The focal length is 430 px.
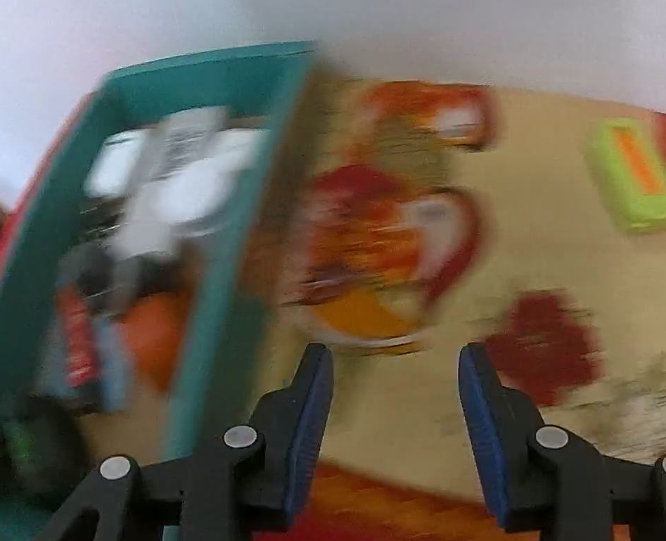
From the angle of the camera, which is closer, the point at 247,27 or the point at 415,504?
the point at 415,504

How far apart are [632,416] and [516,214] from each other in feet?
0.44

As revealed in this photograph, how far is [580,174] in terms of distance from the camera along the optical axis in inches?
9.12

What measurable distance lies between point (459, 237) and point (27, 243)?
0.28 m

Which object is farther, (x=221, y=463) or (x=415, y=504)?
(x=415, y=504)

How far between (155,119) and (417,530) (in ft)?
1.12

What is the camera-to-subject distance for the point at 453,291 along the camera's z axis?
0.23 metres

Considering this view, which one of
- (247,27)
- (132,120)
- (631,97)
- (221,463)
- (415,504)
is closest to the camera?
(221,463)

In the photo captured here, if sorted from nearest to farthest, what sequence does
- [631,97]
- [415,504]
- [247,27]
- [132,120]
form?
[415,504], [631,97], [247,27], [132,120]

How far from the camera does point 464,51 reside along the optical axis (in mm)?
242

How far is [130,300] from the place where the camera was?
21.6 cm

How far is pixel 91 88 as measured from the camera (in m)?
0.37

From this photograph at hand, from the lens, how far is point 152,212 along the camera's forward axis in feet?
0.86

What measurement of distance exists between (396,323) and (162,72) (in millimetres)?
250

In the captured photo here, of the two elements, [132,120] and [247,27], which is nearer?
[247,27]

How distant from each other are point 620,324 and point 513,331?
0.06 m

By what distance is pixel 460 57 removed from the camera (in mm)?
248

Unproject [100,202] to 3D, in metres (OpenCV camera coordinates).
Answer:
(-0.175, -0.046, 0.284)

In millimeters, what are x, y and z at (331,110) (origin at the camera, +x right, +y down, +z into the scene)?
(-3, -112, 288)

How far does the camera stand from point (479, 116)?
0.860 ft

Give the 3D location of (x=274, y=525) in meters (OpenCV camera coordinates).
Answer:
(-0.012, 0.047, 0.069)

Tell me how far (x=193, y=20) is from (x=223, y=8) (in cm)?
3.0

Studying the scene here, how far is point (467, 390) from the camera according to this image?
103mm
